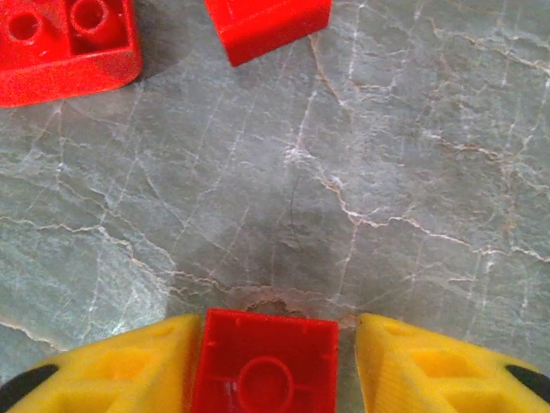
The depth at the spot at pixel (177,58) is 10.2 centimetres.
When the red brick near (262,372) and the spot at pixel (310,107) are compared by camera distance, the farther is the spot at pixel (310,107).
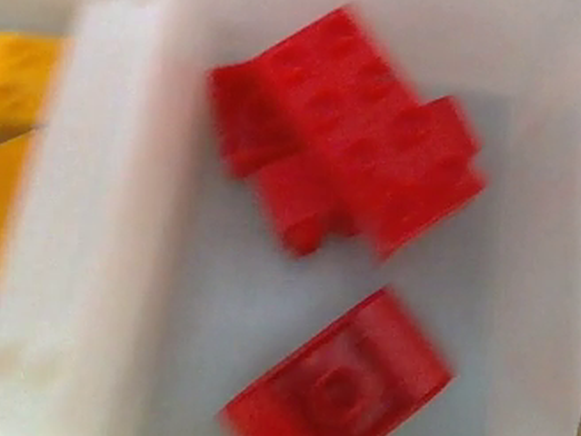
The depth at the single red brick near (335,394) is 19.2 centimetres.
When the spot at pixel (511,344) and the spot at pixel (13,334) are compared by camera distance, the farther is the spot at pixel (511,344).
